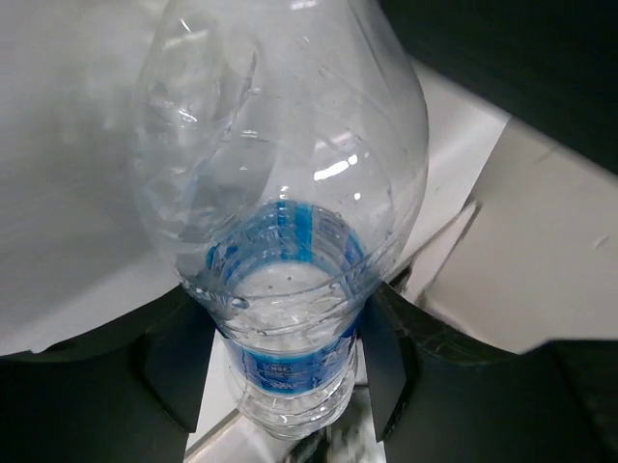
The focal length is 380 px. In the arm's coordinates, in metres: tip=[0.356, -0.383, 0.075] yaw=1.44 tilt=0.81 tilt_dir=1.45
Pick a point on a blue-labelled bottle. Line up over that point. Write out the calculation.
Blue-labelled bottle: at (280, 158)
Spot straight below the gripper: (214, 217)
Offset right in the image ≈ 0.042 m
Offset up in the image ≈ 0.008 m
Image right, in the arm's axes = (cos(yaw), sin(yaw)) = (cos(1.44), sin(1.44)) = (0.130, 0.991)
Image up, in the arm's axes = (-sin(yaw), cos(yaw)) = (-0.991, 0.130)
Move = offset right · image right + offset up · image up = 0.042 · (0.130, 0.991) + 0.008 · (-0.991, 0.130) = (-0.002, 0.043) m
Target = tip + move = (0.356, -0.383) + (-0.002, 0.043) = (0.354, -0.340) m
Length of the move = √((-0.002)² + 0.043²) = 0.043 m
Lined up before the move (within 0.02 m)? 0.043 ≥ 0.02, so no
